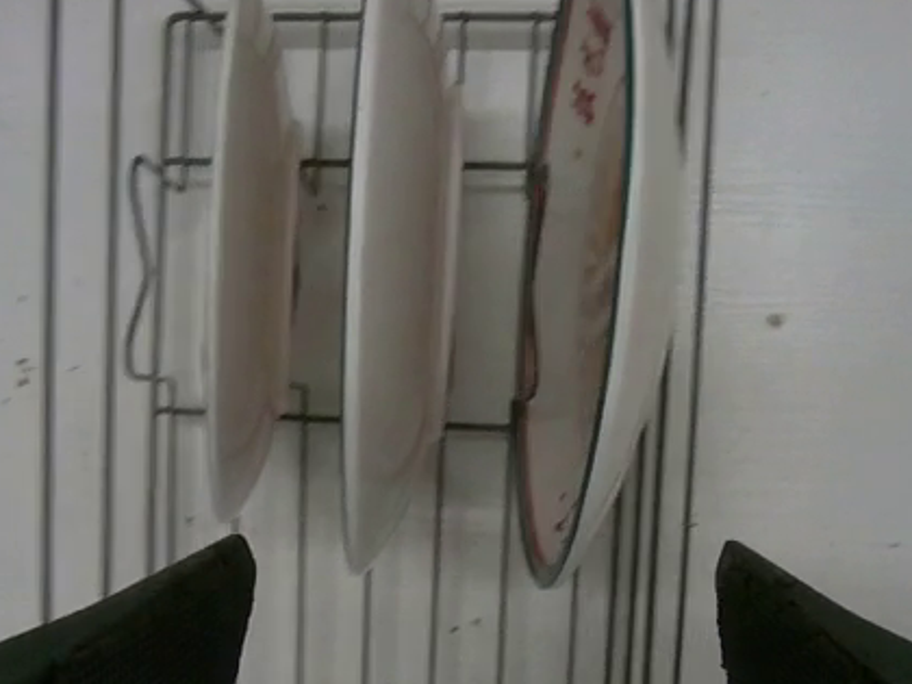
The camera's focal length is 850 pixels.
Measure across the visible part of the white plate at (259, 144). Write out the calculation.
Actual span ≈ 16.5 cm
Edge pixels: (238, 516), (263, 4)
Apparent span = √((263 − 238)² + (516 − 4)²) = 513 px
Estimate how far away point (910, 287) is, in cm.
35.6
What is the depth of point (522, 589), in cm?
38.6
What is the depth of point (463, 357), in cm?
38.1
